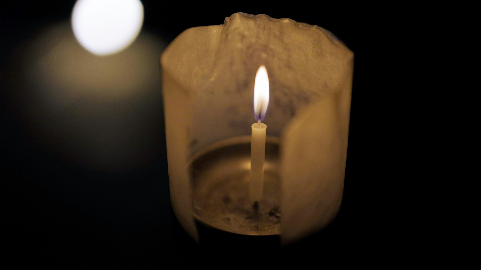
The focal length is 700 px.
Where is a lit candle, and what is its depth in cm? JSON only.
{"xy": [258, 134], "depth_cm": 25.6}
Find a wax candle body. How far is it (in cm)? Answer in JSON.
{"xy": [257, 161], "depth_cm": 26.0}
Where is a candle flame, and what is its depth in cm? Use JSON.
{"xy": [261, 93], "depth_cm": 26.0}
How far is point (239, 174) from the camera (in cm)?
29.4
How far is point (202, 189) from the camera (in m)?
0.28
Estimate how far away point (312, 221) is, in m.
0.24
